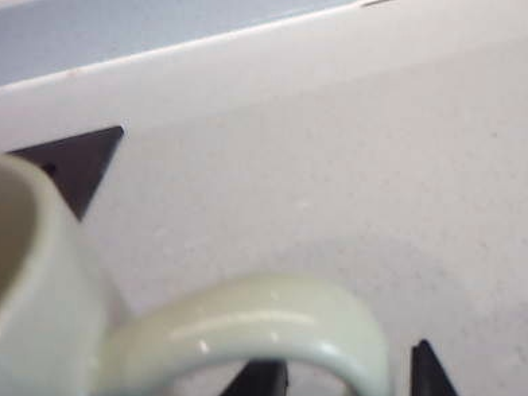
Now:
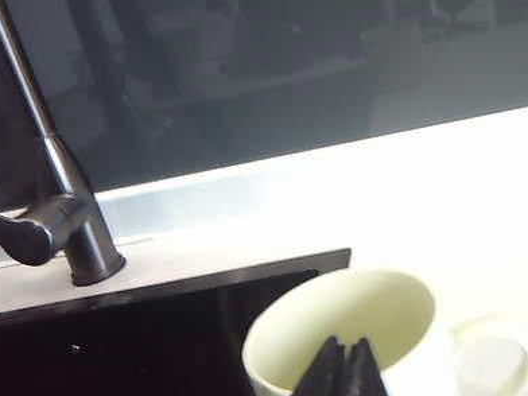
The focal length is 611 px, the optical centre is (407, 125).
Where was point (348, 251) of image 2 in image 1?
[113, 131]
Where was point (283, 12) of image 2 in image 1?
out of view
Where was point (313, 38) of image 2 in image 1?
out of view
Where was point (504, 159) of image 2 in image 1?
out of view
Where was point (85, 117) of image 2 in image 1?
out of view
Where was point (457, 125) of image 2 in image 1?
out of view
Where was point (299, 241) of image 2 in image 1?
[46, 121]
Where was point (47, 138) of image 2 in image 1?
out of view
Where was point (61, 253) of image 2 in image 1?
out of view
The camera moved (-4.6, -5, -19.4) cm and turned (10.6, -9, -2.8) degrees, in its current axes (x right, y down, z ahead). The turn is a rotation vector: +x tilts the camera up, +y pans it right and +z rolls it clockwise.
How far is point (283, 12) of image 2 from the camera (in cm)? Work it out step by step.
Match in image 1: out of view, so can't triangulate
Estimated depth: about 58.0 cm
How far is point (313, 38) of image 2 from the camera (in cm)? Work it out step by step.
Match in image 1: out of view, so can't triangulate
Estimated depth: about 58.8 cm
